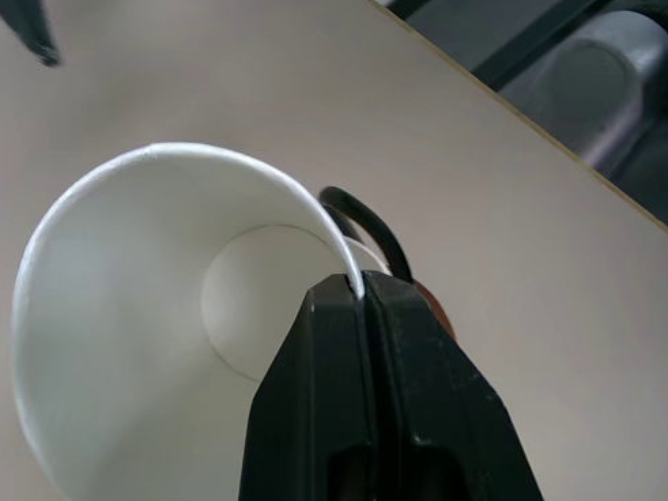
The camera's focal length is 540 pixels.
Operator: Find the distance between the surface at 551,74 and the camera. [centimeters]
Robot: 44.1 cm
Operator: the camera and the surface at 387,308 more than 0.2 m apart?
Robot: no
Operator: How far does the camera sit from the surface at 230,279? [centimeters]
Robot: 15.6 cm
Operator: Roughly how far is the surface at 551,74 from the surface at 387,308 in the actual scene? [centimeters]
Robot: 42.7 cm
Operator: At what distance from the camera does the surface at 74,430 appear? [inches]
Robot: 4.0 in
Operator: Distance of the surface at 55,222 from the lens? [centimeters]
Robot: 9.3 cm
